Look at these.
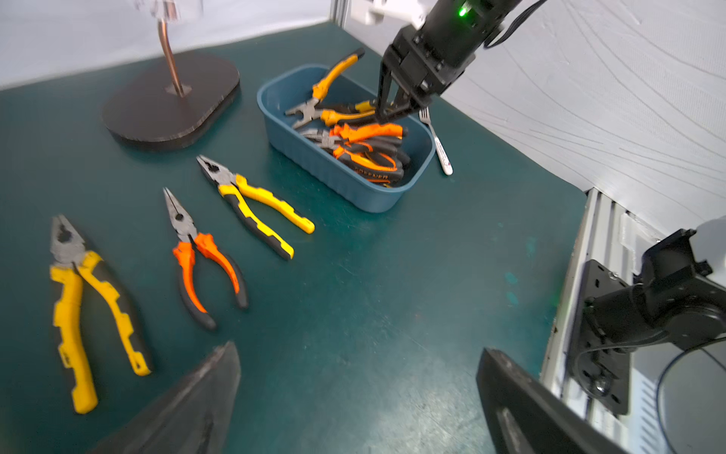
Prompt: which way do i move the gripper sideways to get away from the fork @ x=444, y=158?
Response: left

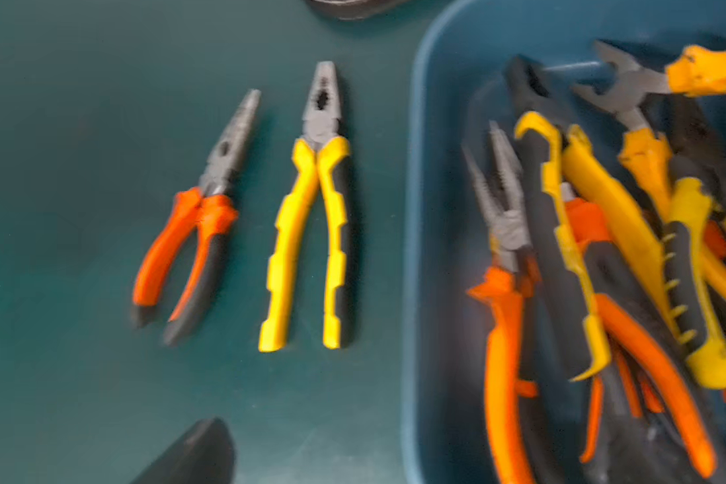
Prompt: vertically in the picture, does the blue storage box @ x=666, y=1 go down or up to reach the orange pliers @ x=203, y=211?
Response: down

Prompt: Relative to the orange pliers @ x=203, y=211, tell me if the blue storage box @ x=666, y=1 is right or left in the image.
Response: right

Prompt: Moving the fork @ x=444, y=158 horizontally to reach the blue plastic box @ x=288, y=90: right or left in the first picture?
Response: left

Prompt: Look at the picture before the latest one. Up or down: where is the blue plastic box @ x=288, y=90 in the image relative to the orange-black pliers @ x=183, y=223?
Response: up

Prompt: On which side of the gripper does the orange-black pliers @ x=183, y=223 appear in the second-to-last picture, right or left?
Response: left

